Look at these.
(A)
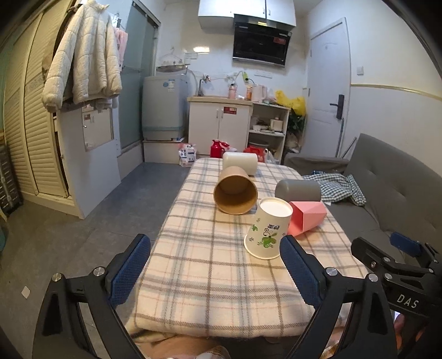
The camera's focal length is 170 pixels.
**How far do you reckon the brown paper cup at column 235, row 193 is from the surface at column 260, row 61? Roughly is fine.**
224 centimetres

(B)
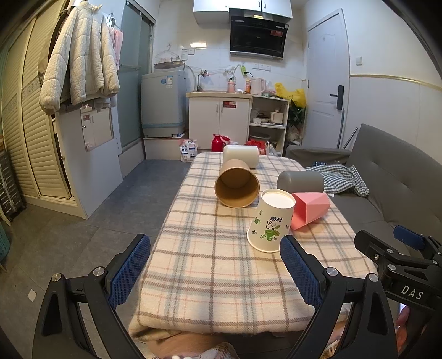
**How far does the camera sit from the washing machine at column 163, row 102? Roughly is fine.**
167 centimetres

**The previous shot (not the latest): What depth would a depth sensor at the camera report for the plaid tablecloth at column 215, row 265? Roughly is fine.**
23 centimetres

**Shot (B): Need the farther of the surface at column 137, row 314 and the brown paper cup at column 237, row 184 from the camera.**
The brown paper cup at column 237, row 184

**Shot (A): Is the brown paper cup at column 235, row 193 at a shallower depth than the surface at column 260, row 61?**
Yes

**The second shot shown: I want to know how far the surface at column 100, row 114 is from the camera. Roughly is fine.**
104 centimetres

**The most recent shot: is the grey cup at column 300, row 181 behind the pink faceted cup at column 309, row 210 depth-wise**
Yes

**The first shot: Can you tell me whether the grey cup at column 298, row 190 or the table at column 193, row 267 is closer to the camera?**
The table

